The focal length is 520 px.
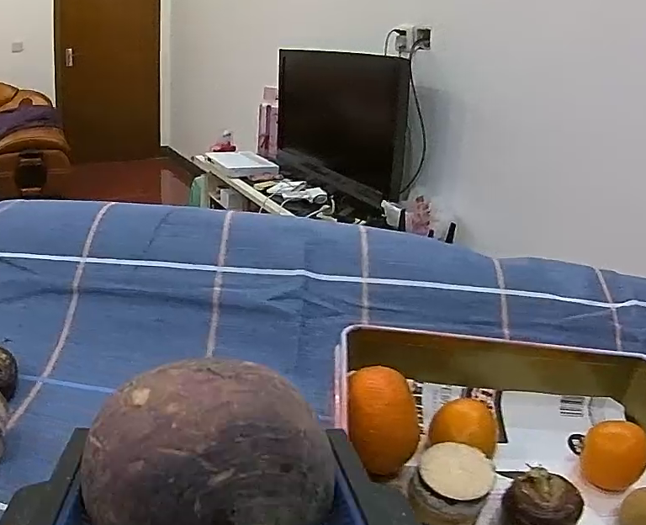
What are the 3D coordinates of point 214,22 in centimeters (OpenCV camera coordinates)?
(-63.9, -159.5, 310.2)

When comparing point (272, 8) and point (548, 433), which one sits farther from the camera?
point (272, 8)

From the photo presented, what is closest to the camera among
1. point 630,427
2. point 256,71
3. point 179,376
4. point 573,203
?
point 179,376

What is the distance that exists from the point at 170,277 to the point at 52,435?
0.124 metres

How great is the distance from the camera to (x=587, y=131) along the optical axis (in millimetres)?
1127

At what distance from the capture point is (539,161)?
4.169 ft

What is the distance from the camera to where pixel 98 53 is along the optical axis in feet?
12.262

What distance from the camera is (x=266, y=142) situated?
7.828 ft

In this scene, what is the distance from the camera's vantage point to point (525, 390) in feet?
0.932

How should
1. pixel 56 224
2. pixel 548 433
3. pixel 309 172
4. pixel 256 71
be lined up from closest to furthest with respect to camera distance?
pixel 548 433
pixel 56 224
pixel 309 172
pixel 256 71

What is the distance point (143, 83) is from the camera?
4.046 meters

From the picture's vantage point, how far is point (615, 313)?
1.045 ft

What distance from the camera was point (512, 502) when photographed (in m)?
0.194

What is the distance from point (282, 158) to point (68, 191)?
6.372 ft

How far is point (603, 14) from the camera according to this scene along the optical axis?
1.009m

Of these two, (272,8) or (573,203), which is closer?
(573,203)

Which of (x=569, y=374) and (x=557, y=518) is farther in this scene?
(x=569, y=374)

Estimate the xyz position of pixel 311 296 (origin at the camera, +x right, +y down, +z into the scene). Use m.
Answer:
(-0.007, 0.020, 0.309)

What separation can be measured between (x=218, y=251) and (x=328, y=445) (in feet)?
0.783

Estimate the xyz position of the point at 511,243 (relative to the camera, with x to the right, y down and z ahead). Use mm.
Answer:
(532, -60, 1382)

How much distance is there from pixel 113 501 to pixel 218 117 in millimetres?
3369

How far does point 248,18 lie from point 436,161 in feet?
5.476

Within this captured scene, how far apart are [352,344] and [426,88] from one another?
4.947ft
